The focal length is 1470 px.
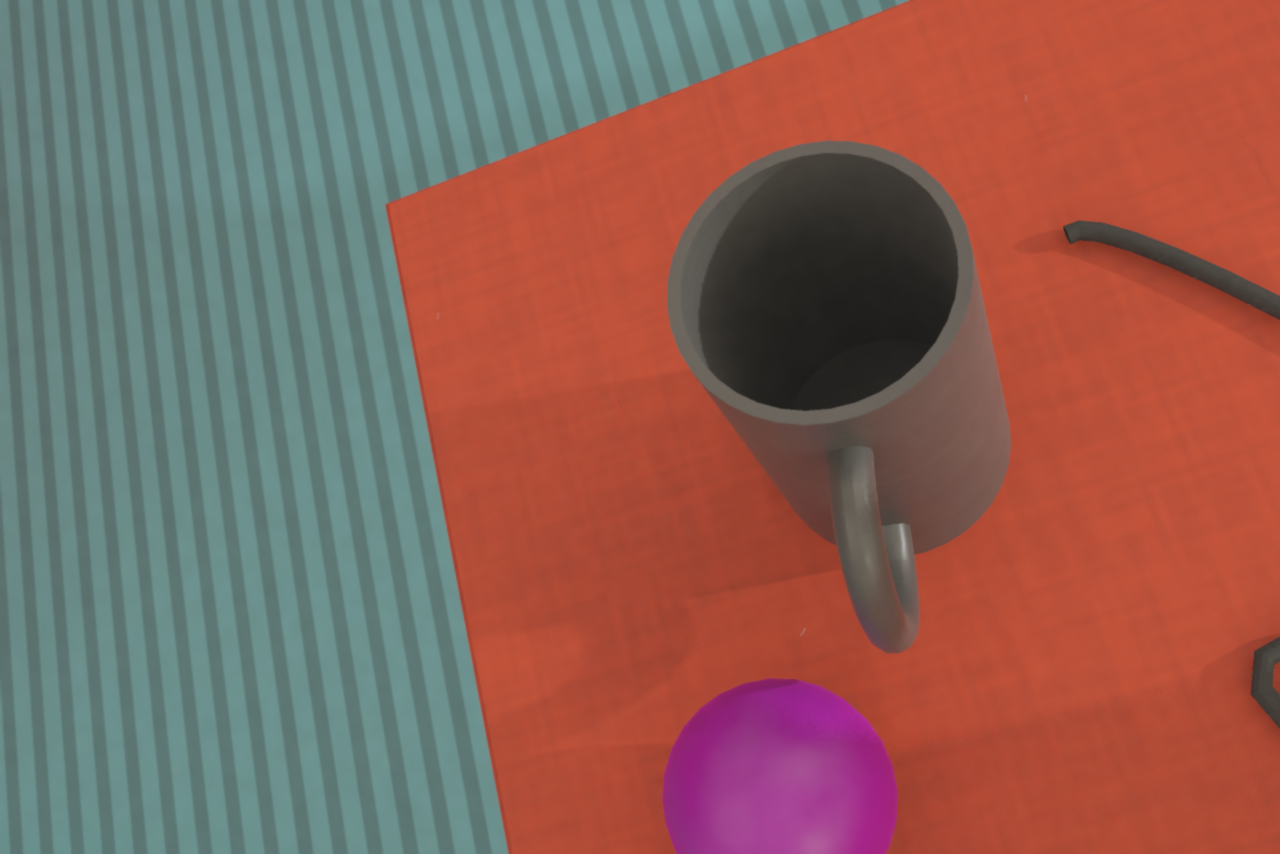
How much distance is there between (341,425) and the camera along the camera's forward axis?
3.979ft

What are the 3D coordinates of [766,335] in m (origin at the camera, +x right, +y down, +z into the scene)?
(0.033, -0.024, 0.380)

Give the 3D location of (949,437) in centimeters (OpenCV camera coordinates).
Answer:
(7.0, 0.2, 33.1)

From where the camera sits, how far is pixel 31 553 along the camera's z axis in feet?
4.147

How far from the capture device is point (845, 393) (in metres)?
0.414

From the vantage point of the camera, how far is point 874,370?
41.3 cm

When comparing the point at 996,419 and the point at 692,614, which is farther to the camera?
the point at 692,614

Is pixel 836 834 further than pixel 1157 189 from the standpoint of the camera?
No

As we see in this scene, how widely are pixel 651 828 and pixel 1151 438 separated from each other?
0.552 ft

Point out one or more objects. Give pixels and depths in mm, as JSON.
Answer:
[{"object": "ball", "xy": [779, 775], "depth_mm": 333}]

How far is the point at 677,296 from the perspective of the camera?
317 millimetres

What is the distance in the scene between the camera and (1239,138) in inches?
16.06

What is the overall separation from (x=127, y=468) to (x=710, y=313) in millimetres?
1031

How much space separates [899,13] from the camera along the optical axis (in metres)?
0.453

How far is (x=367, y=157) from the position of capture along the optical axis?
1.295 meters

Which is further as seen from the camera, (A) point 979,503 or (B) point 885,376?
(B) point 885,376

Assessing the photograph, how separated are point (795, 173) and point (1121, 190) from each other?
134 mm

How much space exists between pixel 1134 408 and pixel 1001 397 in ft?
0.157
